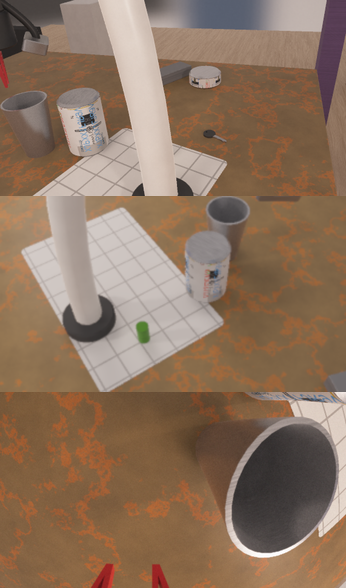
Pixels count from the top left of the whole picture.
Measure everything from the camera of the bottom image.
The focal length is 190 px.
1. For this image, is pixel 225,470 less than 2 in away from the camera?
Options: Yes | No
No
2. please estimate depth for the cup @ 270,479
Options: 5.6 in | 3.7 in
5.6 in
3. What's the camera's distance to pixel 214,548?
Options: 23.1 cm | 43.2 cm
23.1 cm
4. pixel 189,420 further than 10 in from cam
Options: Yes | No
No
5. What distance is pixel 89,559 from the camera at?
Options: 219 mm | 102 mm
219 mm
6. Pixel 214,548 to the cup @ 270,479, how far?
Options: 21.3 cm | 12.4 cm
12.4 cm
